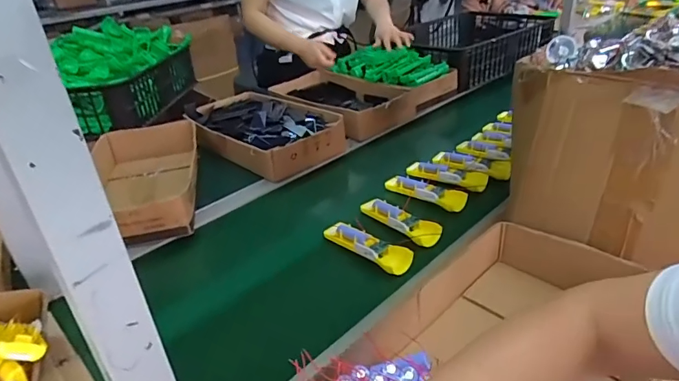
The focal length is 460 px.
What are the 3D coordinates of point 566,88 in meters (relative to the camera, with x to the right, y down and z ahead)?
(0.278, -0.125, 0.560)

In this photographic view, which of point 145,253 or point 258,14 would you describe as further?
point 258,14

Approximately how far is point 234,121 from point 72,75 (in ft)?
1.277

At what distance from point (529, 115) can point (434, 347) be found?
338 millimetres

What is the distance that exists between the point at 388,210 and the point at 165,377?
0.505 metres

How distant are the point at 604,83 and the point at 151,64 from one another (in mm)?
1067

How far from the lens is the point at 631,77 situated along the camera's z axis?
1.668 feet

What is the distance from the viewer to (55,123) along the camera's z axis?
256 millimetres

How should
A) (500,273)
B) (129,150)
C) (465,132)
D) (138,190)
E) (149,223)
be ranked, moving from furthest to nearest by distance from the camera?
(465,132)
(129,150)
(138,190)
(149,223)
(500,273)

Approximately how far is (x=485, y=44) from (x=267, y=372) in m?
0.992

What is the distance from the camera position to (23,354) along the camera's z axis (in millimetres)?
457

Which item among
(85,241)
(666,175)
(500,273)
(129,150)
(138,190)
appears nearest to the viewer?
(85,241)

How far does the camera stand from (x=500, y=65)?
1.347 metres

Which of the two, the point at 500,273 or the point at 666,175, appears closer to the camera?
the point at 666,175

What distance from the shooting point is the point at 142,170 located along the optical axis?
1.096m

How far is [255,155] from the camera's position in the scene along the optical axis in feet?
3.079

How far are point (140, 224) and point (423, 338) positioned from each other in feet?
1.619

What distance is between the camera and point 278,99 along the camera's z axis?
3.831ft

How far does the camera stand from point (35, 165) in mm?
256

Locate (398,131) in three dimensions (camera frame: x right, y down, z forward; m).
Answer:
(0.150, -0.150, 1.163)

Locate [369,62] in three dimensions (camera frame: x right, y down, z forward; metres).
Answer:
(0.084, -0.358, 1.278)

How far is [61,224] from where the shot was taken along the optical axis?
10.82 inches

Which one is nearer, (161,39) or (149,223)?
(149,223)
